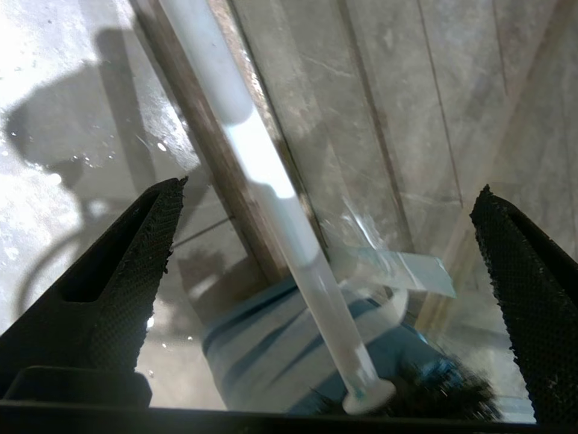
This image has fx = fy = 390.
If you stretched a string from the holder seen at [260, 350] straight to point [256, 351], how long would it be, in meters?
0.002 m.
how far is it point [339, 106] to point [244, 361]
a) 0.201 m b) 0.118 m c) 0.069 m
a
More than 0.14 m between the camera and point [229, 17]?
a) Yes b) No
a
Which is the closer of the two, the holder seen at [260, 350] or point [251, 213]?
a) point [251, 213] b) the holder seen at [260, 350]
b
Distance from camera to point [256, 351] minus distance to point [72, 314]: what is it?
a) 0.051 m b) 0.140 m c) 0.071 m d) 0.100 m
b
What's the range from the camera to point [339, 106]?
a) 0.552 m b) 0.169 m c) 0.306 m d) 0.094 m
c
